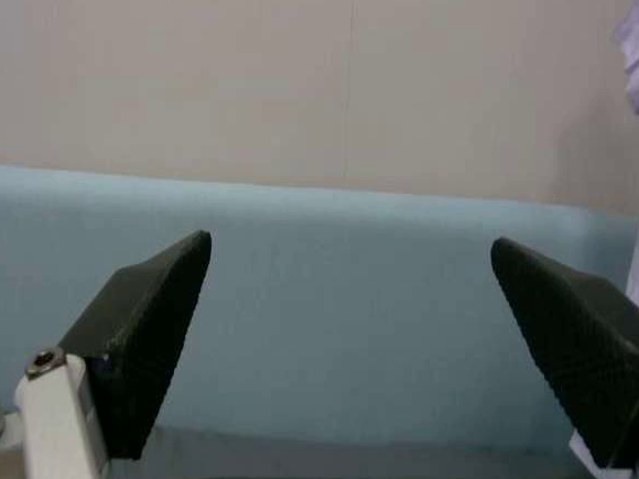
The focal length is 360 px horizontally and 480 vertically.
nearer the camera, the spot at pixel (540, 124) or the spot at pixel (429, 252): the spot at pixel (429, 252)
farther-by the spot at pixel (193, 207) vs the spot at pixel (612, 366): 277 millimetres
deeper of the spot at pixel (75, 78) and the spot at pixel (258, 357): the spot at pixel (75, 78)
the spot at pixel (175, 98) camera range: 570 millimetres
